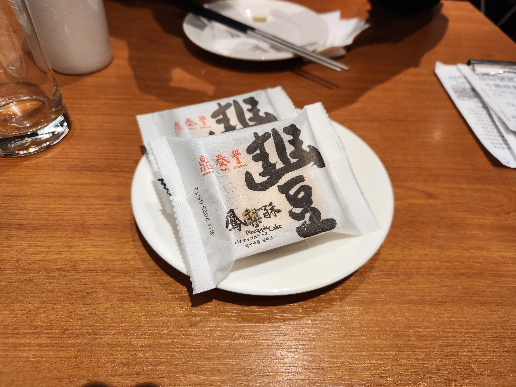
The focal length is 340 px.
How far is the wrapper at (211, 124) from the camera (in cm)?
22.5
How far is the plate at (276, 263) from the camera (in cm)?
21.9
